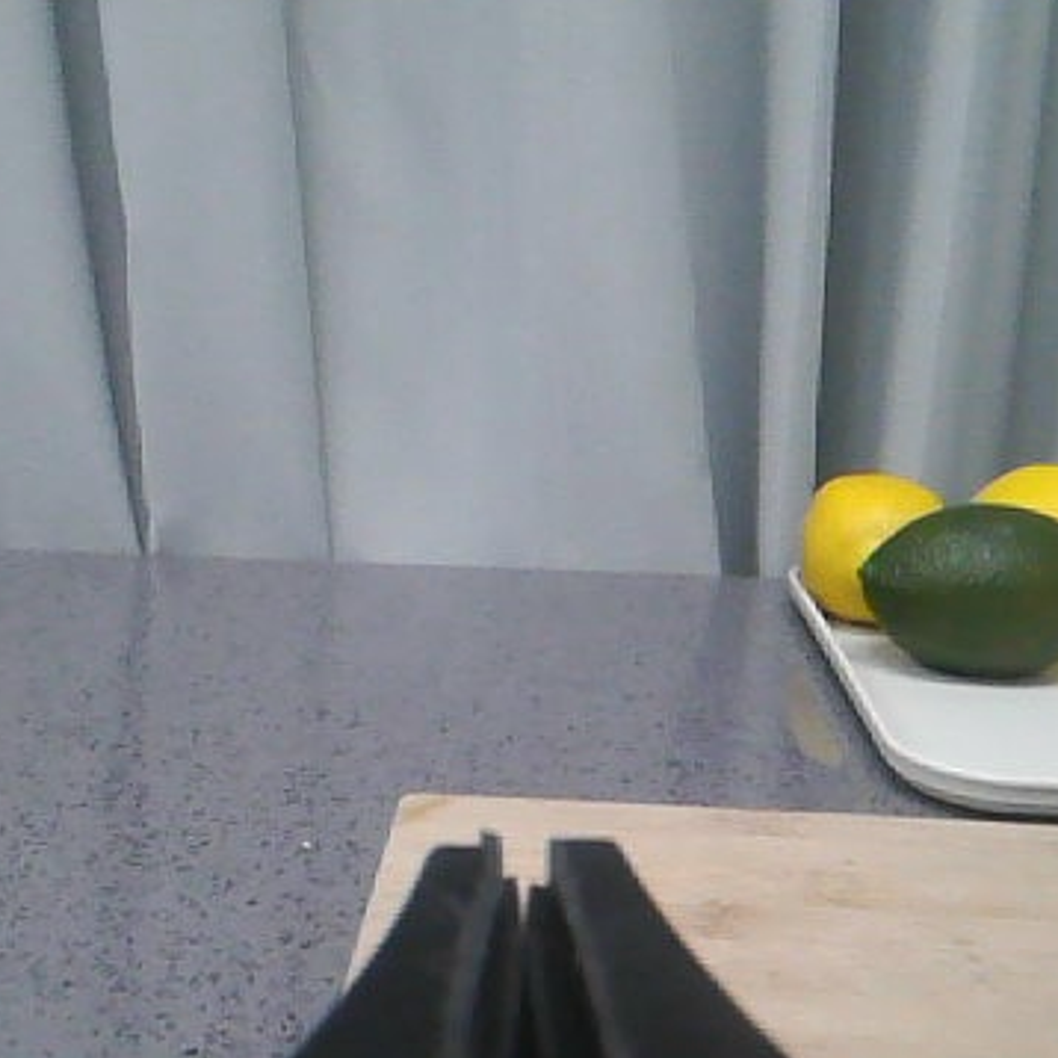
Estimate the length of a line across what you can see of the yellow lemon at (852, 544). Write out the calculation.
Physical span ~ 6.2 cm
Opposite edges: (819, 602), (891, 476)
Span in the image = sqrt((891 - 819)**2 + (602 - 476)**2) = 145 px
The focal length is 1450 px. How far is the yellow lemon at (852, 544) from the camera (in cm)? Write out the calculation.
Distance from the camera = focal length * physical span / span in the image = 1450 * 6.2 / 145 = 62.0 cm
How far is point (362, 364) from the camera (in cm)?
68.3
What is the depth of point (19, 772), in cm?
44.2
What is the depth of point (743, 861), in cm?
36.0
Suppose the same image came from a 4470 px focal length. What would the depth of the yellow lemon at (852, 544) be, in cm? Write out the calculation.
Distance from the camera = focal length * physical span / span in the image = 4470 * 6.2 / 145 = 191.1 cm
